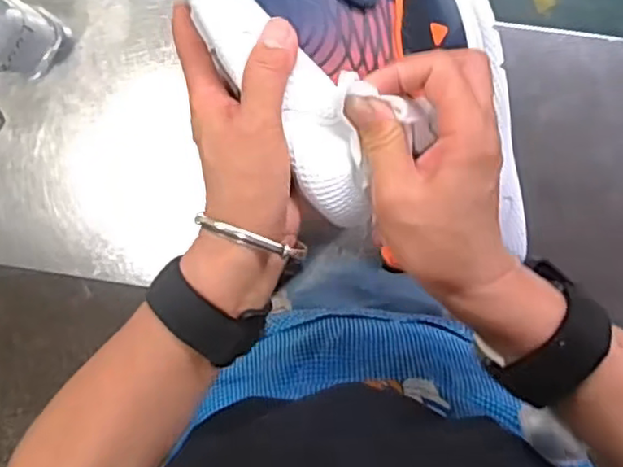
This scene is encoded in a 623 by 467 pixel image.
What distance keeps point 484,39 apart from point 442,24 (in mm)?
31

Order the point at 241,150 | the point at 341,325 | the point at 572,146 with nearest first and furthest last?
the point at 241,150
the point at 341,325
the point at 572,146

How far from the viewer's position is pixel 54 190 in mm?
535

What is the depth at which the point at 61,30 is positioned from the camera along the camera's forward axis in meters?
0.513

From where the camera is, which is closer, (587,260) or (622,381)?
(622,381)

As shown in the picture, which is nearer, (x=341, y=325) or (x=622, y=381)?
(x=622, y=381)

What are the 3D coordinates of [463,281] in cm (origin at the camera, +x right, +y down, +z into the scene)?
(6.7, 2.0, 29.7)

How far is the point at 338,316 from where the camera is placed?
47.9cm

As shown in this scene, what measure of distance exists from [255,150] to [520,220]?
25.4 centimetres

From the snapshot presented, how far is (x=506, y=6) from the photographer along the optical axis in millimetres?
546

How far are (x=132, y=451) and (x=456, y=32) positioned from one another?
12.94 inches

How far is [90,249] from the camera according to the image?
54.4 centimetres

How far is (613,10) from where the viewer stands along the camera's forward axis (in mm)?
563

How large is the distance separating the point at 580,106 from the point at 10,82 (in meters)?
0.478

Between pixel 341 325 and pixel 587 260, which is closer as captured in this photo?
pixel 341 325

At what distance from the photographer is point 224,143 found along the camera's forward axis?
28.8 centimetres

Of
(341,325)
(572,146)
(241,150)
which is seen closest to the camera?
(241,150)

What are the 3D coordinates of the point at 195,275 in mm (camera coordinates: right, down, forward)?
(-56, 18, 300)

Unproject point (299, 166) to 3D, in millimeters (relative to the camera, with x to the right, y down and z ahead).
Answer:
(-7, -34, 308)

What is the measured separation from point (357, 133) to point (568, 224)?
0.307m

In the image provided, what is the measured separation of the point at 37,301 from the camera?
1.262 metres

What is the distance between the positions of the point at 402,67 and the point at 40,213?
37.7cm

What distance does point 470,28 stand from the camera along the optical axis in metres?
0.428
